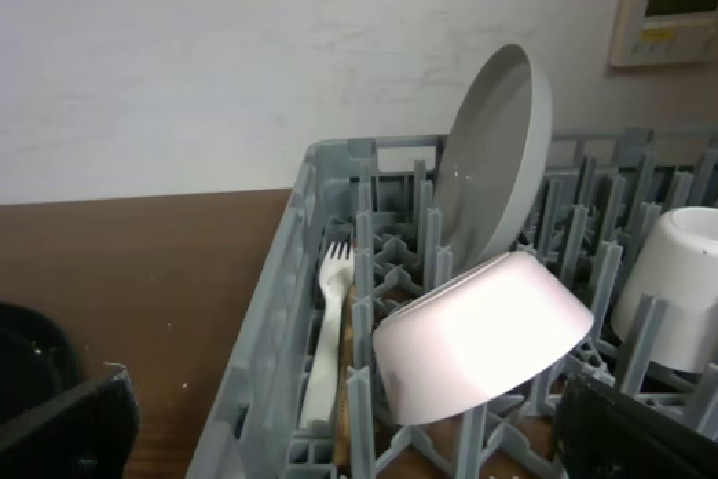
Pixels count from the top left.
**Is the cup @ column 706, row 253 within a radius of 10 cm around the gripper fingertips? Reply YES or NO.**
NO

**How far left/right must the TCP travel to sit in line with the white fork @ column 337, row 270? Use centimeters. Number only. Use signs: + is right.**
-0.8

